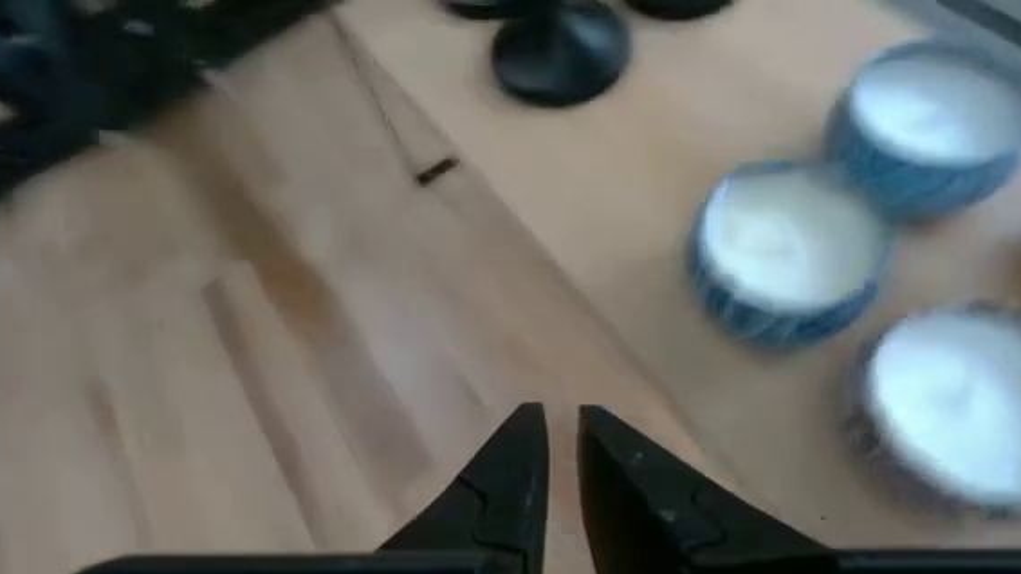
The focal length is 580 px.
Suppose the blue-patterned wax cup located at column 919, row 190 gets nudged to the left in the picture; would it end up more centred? yes
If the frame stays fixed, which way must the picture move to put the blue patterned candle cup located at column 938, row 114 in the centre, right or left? left
